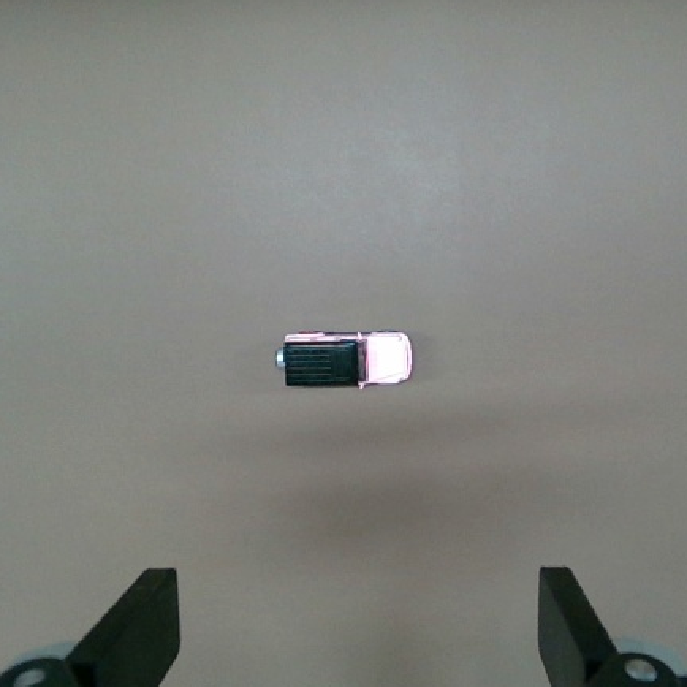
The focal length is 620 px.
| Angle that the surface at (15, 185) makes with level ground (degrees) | 0 |
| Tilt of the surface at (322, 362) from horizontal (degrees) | 2 |
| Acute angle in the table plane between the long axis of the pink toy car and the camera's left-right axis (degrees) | 0 |
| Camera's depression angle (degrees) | 81 |
